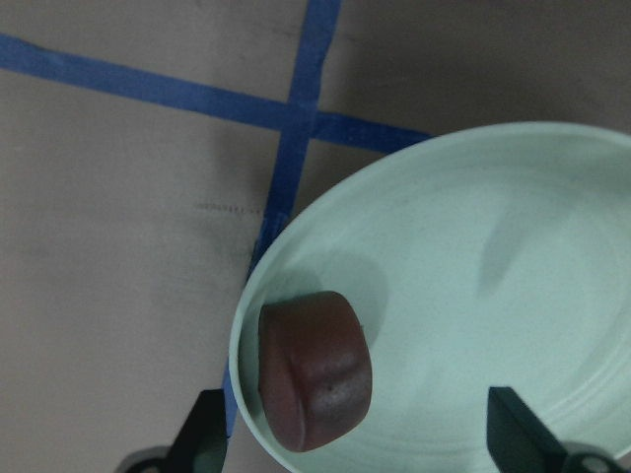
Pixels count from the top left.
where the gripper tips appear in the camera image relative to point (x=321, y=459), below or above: Above
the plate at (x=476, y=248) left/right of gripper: Right
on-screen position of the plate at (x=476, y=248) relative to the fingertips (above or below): Above
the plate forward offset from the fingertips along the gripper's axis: 2.4 cm
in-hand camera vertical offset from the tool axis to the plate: Up by 5.1 cm
